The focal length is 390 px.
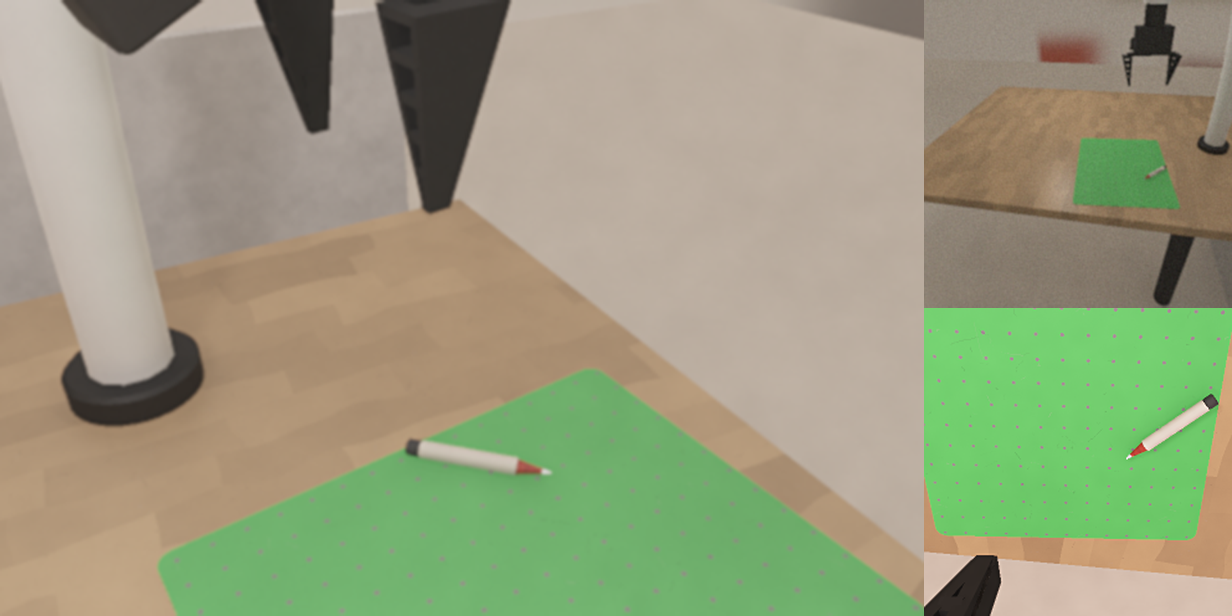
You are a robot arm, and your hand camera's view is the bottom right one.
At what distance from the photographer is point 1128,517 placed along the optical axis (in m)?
0.37

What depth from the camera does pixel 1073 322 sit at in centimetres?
27.8

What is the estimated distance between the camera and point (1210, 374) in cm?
29.2

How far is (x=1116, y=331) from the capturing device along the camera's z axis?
0.28 metres

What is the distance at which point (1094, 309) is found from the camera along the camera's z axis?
10.72 inches

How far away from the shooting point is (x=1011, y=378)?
305mm

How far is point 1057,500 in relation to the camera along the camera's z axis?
36.8 centimetres
